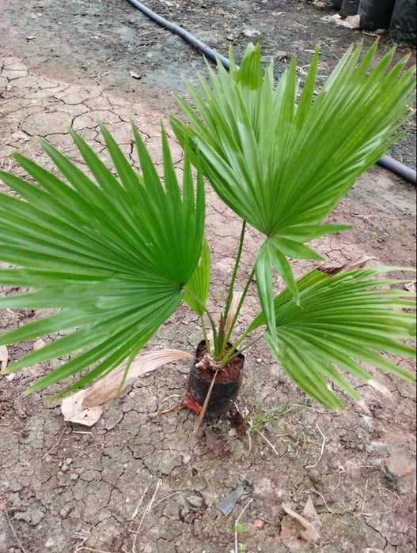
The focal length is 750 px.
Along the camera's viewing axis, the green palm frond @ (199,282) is 1.3 m out.
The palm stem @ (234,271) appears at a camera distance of 1.3 m.
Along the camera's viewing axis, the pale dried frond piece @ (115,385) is 1.3 m out.
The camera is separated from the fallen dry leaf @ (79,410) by 1.5 m.
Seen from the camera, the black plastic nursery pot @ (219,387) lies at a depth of 1.4 m.
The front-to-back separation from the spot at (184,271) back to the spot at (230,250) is 0.7 m.
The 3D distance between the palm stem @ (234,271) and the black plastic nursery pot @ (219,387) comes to 0.2 m.
